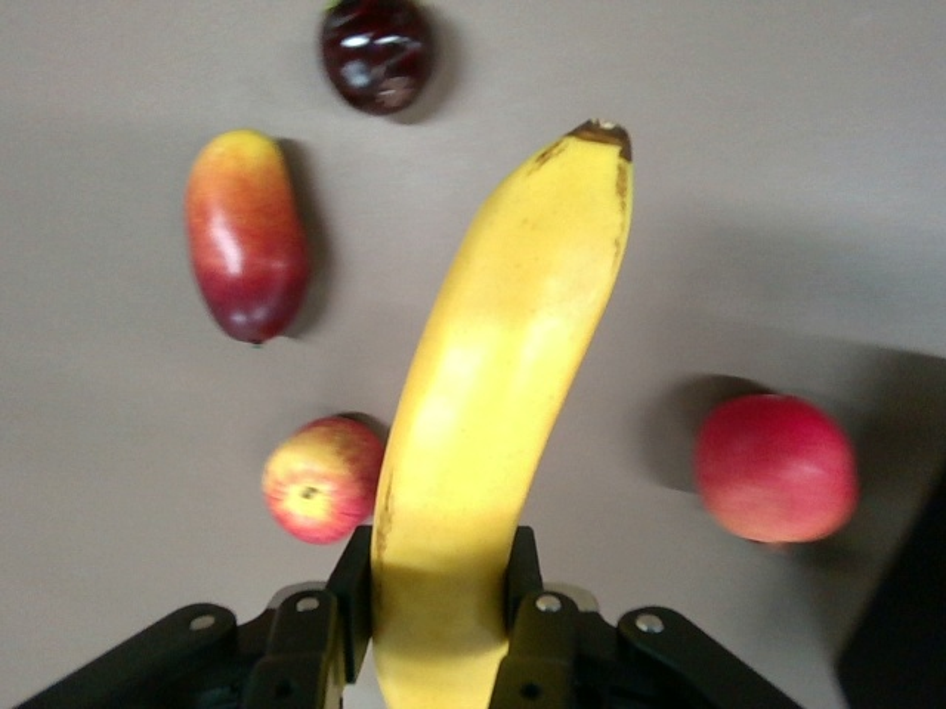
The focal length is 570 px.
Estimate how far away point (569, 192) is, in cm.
12.2
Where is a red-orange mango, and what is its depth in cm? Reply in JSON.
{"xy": [244, 232], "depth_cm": 31.2}
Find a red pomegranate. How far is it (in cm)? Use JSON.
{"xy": [775, 467], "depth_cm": 27.2}
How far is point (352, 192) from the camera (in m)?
0.35
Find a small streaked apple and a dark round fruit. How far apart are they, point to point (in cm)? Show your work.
Small streaked apple: pixel (320, 476), depth ≈ 33.3 cm
Dark round fruit: pixel (376, 50), depth ≈ 27.7 cm
Difference across the image ≈ 22.2 cm
Depth difference = 33.3 - 27.7 = 5.6 cm
Total distance = √(difference across the image² + depth difference²) = √(22.2² + 5.6²) = 22.9 cm
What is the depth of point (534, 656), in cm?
9.3
